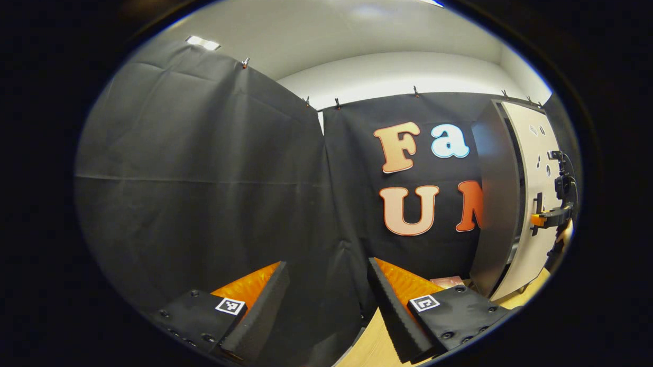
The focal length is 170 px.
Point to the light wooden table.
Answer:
[368, 347]

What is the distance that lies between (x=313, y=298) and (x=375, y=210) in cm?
68.6

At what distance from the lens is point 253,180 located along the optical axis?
541 mm

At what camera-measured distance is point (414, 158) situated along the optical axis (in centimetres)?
88.7

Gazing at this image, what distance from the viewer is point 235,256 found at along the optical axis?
0.411m

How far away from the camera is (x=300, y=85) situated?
1858 millimetres

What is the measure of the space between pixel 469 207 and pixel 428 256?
0.413 meters

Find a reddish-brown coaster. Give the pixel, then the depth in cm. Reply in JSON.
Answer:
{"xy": [448, 281], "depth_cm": 52.4}

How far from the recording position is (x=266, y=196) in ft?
1.932

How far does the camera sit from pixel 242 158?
0.509 m

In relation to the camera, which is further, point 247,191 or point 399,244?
point 399,244

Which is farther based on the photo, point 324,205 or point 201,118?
point 324,205

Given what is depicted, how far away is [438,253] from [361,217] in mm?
564

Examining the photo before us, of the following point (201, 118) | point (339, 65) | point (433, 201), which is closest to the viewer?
point (201, 118)

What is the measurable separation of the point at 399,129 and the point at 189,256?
1.189 metres

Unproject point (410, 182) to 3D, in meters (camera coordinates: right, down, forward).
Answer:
(0.481, -0.005, 0.892)

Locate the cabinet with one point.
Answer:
(494, 205)

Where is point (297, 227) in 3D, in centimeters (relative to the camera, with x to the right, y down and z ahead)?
(-12.8, 22.0, 71.7)

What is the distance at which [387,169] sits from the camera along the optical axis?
0.957 metres

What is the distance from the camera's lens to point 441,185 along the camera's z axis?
0.798 meters
